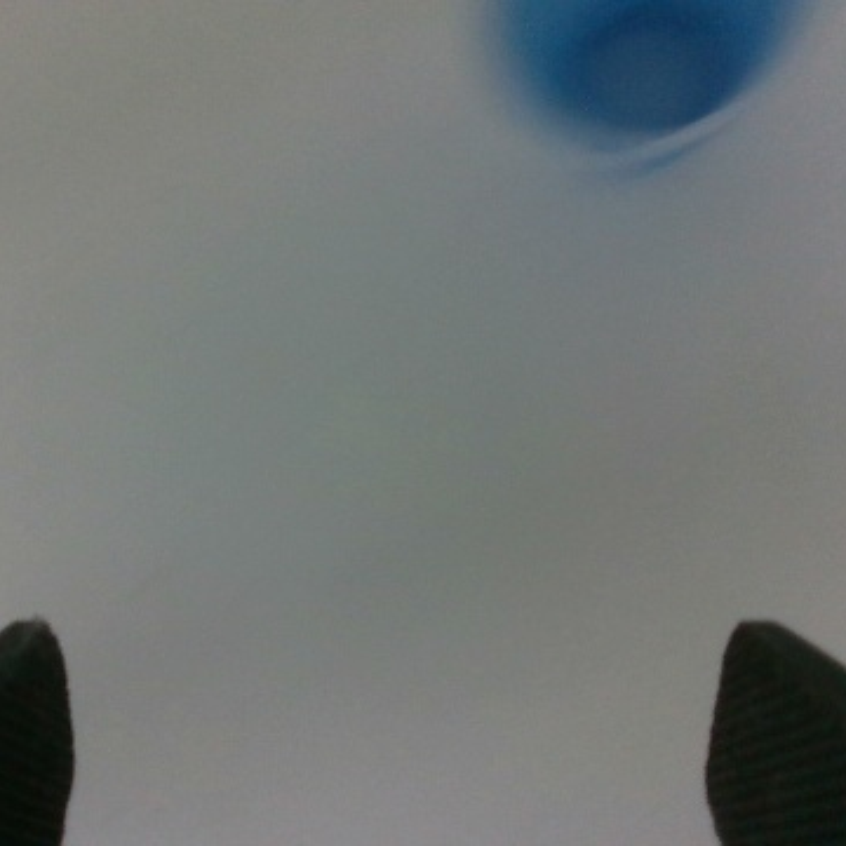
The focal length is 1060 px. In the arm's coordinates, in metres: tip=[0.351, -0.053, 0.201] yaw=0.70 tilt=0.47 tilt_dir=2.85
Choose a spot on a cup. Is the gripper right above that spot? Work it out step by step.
Cup: at (642, 66)
Where the gripper would land: (542, 563)
Offset right in the picture ≈ 0.029 m
Offset up in the picture ≈ 0.145 m
Picture right, in the arm's axes = (cos(yaw), sin(yaw)) = (cos(0.70), sin(0.70)) = (0.765, 0.644)
Picture up, in the arm's axes = (-sin(yaw), cos(yaw)) = (-0.644, 0.765)
Move = offset right × picture right + offset up × picture up = 0.029 × (0.765, 0.644) + 0.145 × (-0.644, 0.765) = (-0.071, 0.130) m
Goal = tip + move = (0.351, -0.053) + (-0.071, 0.130) = (0.280, 0.077) m
Length of the move = √((-0.071)² + 0.130²) = 0.148 m
Lined up (within 0.02 m)? 0.148 ≥ 0.02, so no
